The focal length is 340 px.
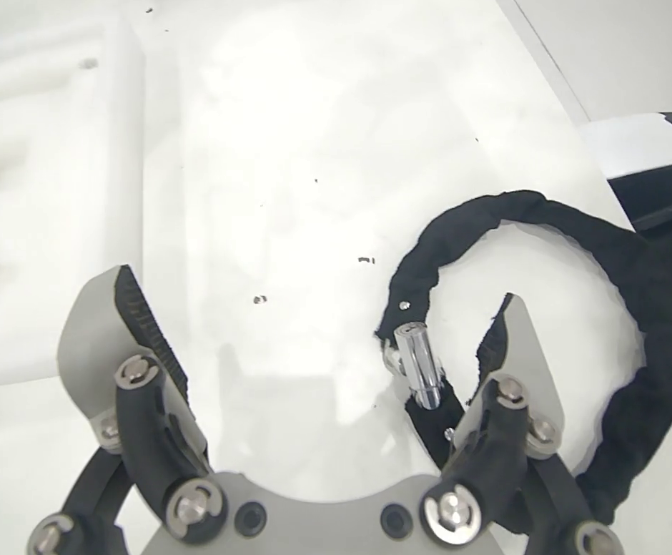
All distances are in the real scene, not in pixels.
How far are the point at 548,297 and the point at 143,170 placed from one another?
1.064 feet

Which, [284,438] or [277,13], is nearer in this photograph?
[284,438]

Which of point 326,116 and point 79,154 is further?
point 326,116

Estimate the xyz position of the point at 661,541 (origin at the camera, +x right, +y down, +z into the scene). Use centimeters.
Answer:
(19.5, 15.7, 18.6)

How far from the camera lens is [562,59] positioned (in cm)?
118.9

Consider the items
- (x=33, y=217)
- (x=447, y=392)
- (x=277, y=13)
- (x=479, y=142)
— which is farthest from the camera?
(x=277, y=13)

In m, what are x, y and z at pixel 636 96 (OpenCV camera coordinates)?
(1.043, -0.626, 1.141)

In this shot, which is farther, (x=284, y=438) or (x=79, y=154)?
(x=79, y=154)

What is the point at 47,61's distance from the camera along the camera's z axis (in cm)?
27.3

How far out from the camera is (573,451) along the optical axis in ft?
0.669

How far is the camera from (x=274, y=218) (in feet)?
0.847

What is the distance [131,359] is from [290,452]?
0.147 m

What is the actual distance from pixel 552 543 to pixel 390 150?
0.266 meters

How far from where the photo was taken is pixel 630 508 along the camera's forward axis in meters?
0.193

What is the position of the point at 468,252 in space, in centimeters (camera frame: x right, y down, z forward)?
(9.6, -1.8, 24.9)

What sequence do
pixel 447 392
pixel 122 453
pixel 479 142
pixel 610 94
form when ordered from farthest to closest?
pixel 610 94, pixel 479 142, pixel 447 392, pixel 122 453

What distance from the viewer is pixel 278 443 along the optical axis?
20.6 centimetres

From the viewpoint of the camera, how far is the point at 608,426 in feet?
0.665

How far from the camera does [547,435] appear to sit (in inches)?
3.17

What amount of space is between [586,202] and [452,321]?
0.495ft

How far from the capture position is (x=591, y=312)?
0.767 feet

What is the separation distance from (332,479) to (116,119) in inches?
11.97

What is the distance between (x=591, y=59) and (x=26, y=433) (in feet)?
5.711
